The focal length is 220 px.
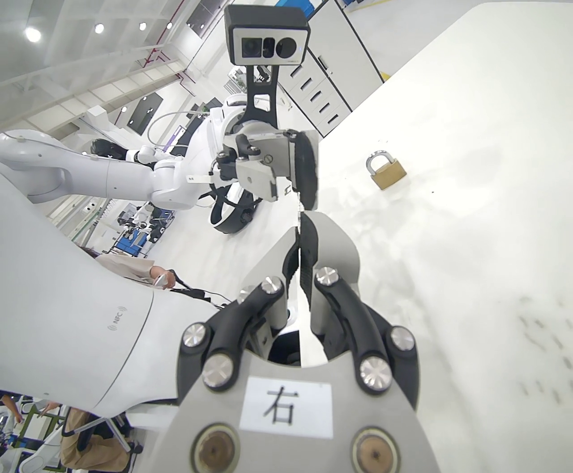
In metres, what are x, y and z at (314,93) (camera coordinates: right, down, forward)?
(0.212, -1.029, 1.678)

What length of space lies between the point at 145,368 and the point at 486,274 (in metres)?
0.474

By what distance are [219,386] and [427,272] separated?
0.780 ft

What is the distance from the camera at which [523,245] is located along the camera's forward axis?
0.571 feet

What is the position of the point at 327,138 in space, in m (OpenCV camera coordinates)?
(0.109, -0.235, 0.590)

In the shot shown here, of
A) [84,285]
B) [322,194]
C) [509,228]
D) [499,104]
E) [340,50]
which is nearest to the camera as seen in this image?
[509,228]

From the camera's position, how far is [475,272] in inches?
7.54

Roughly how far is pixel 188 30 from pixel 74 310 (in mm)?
7190

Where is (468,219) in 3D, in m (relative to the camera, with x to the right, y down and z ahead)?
(0.193, -0.004, 0.222)

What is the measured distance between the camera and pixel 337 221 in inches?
14.93

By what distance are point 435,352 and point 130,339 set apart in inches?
16.60

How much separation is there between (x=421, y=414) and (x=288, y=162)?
0.248 metres

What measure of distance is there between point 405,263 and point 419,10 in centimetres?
351.6

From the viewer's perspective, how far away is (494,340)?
15.7 centimetres

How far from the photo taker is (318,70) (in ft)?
5.236

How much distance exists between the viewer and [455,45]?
38.5cm

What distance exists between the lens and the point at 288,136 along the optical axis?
0.202 metres

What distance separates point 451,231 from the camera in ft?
0.750

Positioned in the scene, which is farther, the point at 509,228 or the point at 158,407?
the point at 158,407

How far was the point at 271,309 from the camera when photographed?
82mm

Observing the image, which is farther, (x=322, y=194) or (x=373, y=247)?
(x=322, y=194)

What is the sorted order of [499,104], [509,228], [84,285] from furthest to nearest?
1. [84,285]
2. [499,104]
3. [509,228]

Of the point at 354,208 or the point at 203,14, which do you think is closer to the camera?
the point at 354,208
